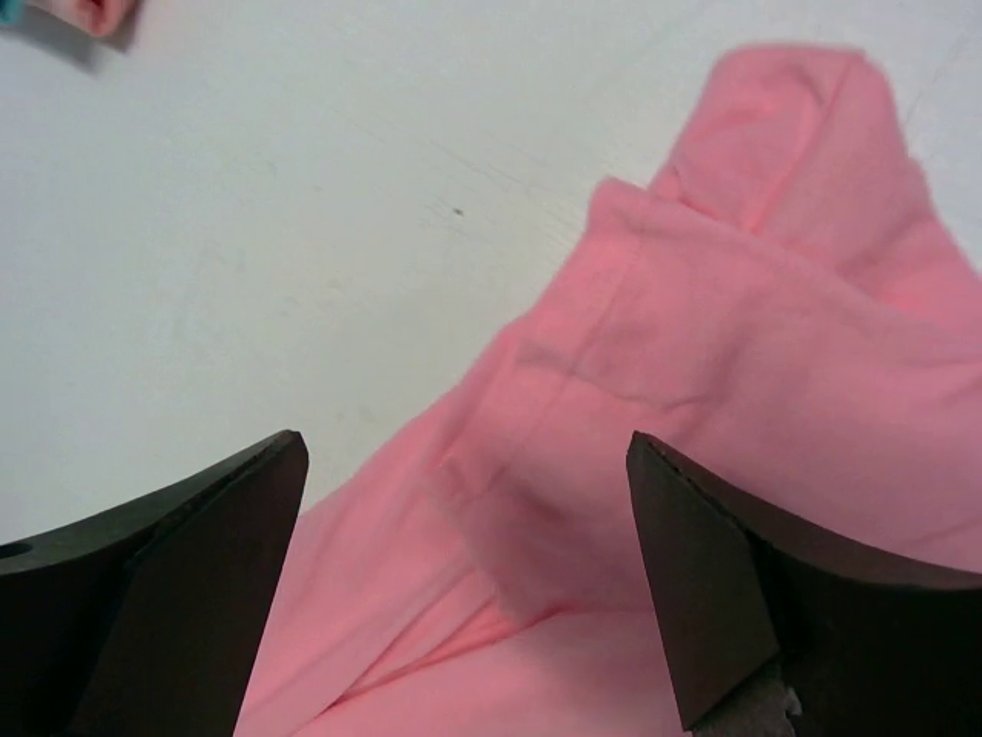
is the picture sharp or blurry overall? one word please blurry
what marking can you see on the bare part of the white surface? there's a small dark speck on it, along with some faint smudges.
Quick check: fingertips to the point seen at (737, 353), along the approach axis, how far? Use a full sentence. The remaining forward travel before the fingers are even with the point seen at (737, 353) is 2.5 inches.
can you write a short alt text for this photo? a wrist camera view of rumpled pink fabric on a white surface, with two dark gripper fingers in front.
